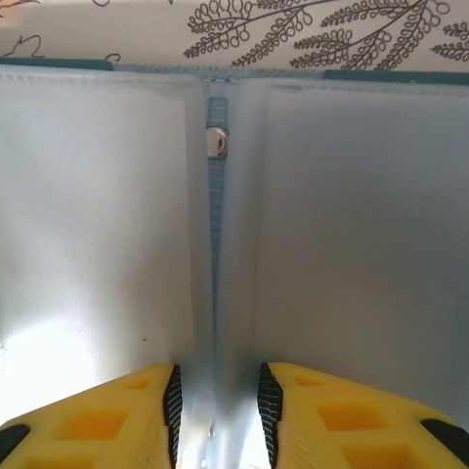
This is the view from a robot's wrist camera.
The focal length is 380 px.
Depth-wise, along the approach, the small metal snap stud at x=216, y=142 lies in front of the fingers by 9 millimeters.
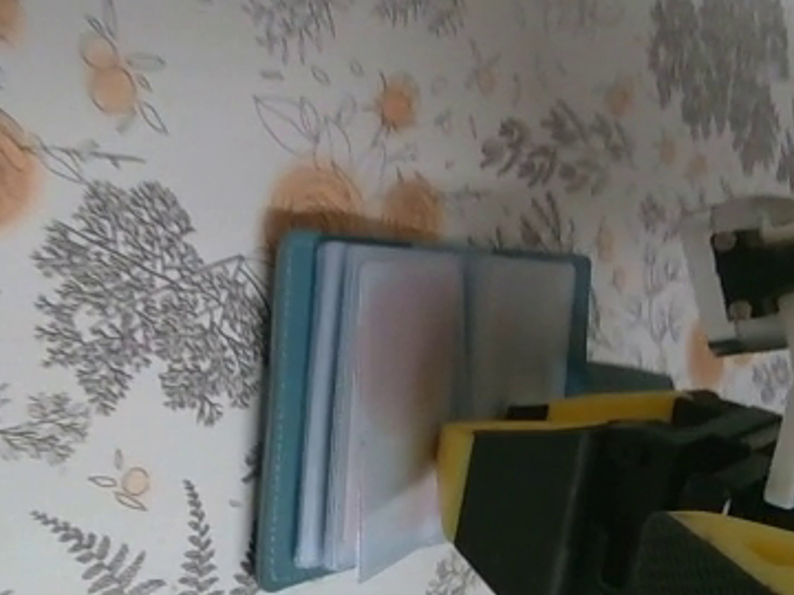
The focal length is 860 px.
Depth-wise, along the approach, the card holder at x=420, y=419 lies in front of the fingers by 155 millimeters.
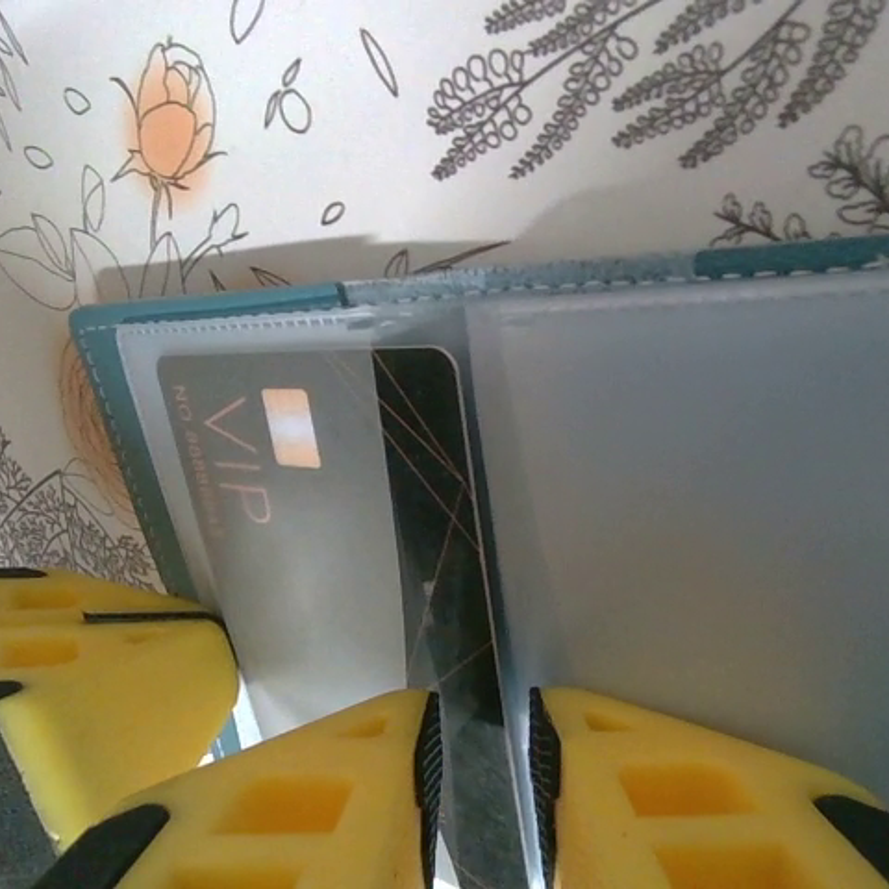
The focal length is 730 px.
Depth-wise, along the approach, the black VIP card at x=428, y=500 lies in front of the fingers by 10 millimeters.
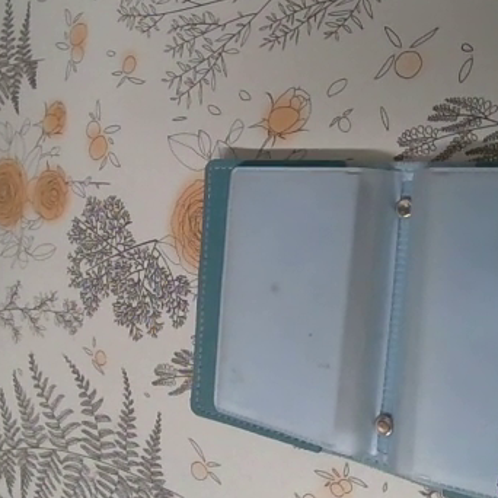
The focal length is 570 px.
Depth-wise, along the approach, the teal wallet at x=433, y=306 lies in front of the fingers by 80 millimeters.
